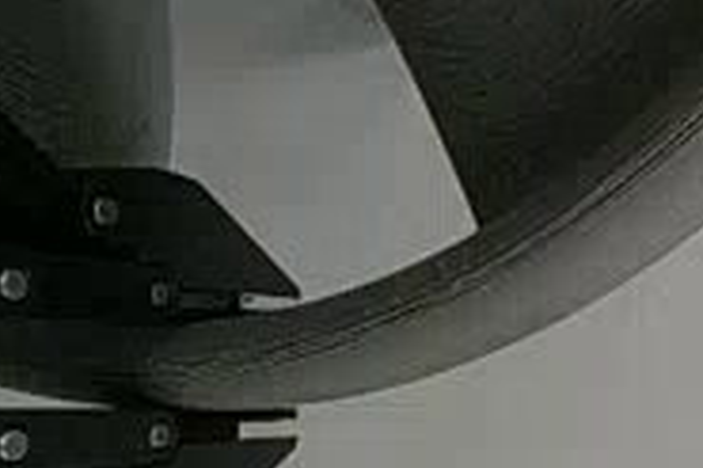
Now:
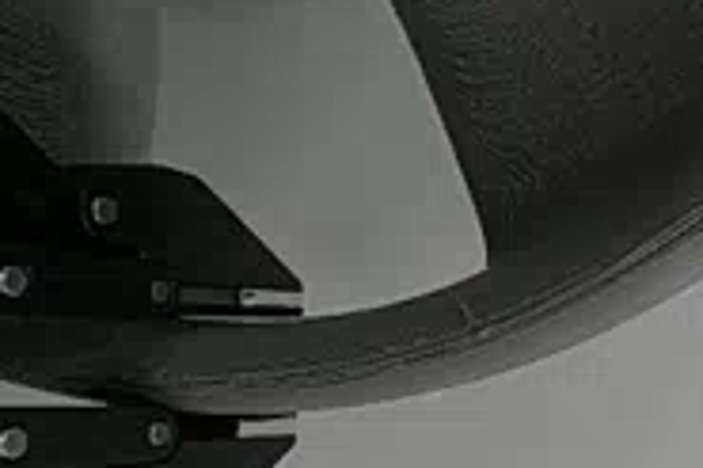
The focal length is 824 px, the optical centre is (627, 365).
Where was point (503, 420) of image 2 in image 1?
[460, 415]
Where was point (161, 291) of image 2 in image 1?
on the gripper
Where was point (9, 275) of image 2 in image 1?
on the gripper
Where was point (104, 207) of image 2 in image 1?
on the gripper
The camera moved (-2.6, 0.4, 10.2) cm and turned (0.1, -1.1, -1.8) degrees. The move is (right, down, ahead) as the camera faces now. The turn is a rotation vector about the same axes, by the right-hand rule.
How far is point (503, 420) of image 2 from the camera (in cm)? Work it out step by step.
Same point in image 1: (460, 415)
Lens distortion: small
Corrected for the turn = (460, 415) rotated by (-0.1, 1.1, 1.8) degrees = (475, 411)
Shift in x = 475 - 503 = -28 px
Pixels from centre = 475 - 627 = -152 px
Depth = (focal length * move right - pixels from centre * move ahead) / shift = (824 * (-2.6) - (-152) * 10.2) / (-28) = (-2142.4 - (-1550.4)) / (-28) = -592 / (-28) = 21.1 cm
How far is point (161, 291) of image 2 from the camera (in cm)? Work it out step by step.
Same point in image 1: it moves with the camera, so can't triangulate
Estimated depth: about 12.0 cm
